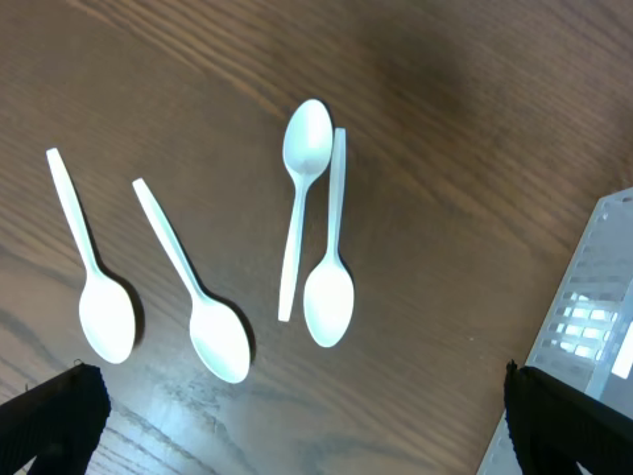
Prompt: In the left-right direction, how far is the slim white plastic spoon seen at (307, 140) from the fingers?
Response: Right: 0.005 metres.

Prompt: How far ahead of the fingertips, along the approach axis, is the slim white plastic spoon seen at (307, 140)?
Response: 0.256 metres.

Prompt: How far past the fingertips, in the pointing direction, is the white perforated plastic basket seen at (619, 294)?
Response: 0.155 metres.

Prompt: right of the claw: the white perforated plastic basket? Answer yes or no.
Response: Yes.

